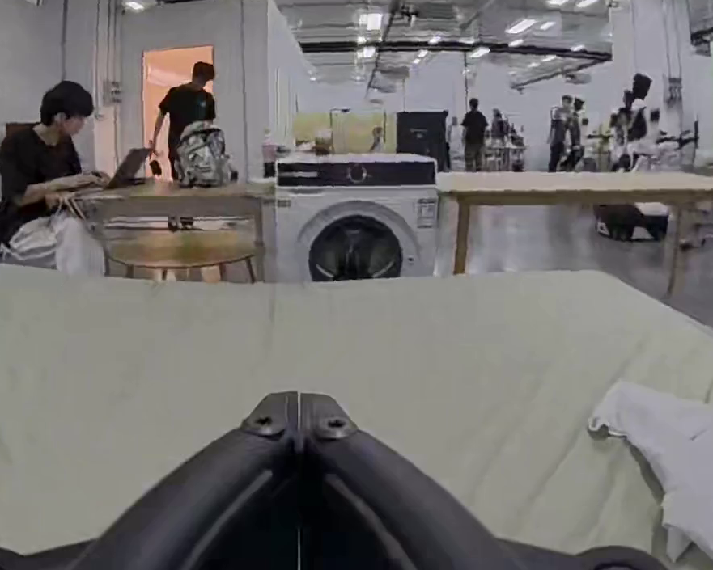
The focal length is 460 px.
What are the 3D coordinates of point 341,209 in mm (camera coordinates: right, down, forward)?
(-54, -273, 1641)

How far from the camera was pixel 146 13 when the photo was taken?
222.22 inches

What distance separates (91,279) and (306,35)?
799.8 centimetres

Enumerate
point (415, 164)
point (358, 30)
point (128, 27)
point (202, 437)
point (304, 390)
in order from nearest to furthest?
point (202, 437)
point (304, 390)
point (415, 164)
point (128, 27)
point (358, 30)

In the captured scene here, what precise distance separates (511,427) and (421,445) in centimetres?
12.2

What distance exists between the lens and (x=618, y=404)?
0.543 m

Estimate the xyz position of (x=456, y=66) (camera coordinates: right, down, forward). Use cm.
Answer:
(188.5, -382.5, 751.4)

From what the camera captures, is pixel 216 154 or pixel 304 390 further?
pixel 216 154

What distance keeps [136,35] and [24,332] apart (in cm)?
687.8

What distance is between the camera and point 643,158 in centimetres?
374.4

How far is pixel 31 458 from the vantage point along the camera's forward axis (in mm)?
446

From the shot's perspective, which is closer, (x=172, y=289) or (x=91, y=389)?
(x=91, y=389)

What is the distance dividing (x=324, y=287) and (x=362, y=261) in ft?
2.226

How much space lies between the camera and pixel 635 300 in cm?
96.8

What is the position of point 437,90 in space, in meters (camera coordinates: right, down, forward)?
(1.525, -3.422, 7.666)

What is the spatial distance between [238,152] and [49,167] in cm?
485.6

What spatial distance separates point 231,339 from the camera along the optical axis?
824 mm

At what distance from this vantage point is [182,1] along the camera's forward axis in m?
5.640

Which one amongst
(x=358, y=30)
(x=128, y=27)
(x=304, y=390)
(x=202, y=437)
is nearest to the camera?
(x=202, y=437)

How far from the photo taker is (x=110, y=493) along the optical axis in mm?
425

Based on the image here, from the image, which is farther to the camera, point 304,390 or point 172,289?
point 172,289

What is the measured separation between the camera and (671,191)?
1.640 m

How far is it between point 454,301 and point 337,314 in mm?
266
